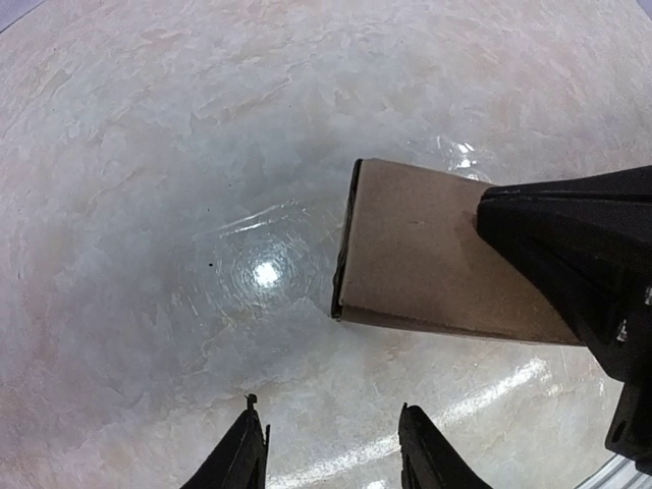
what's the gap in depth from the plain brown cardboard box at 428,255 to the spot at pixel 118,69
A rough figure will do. About 15 cm.
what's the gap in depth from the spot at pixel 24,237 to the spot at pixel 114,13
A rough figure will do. About 5 cm.
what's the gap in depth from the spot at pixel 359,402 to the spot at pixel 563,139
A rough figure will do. About 4 cm.
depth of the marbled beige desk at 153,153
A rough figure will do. About 24 cm.
